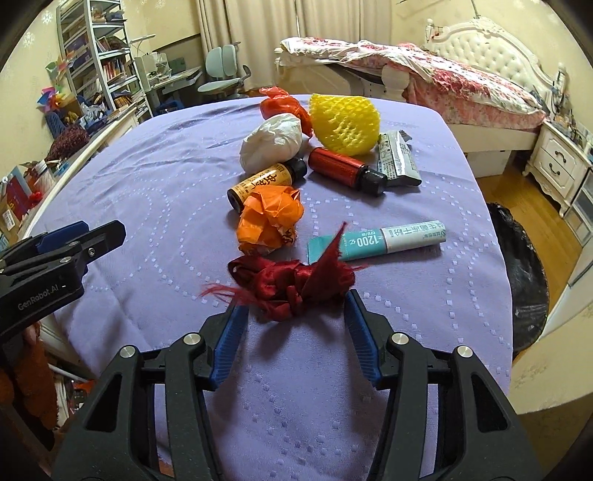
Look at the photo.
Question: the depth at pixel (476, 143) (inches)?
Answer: approx. 32.4 in

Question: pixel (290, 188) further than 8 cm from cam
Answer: yes

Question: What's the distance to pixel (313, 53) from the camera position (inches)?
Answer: approx. 35.3 in

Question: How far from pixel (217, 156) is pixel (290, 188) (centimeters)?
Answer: approx. 14.4 cm

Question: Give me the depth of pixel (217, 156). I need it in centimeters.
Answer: approx. 24.8 cm

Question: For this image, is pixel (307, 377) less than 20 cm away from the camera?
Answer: yes

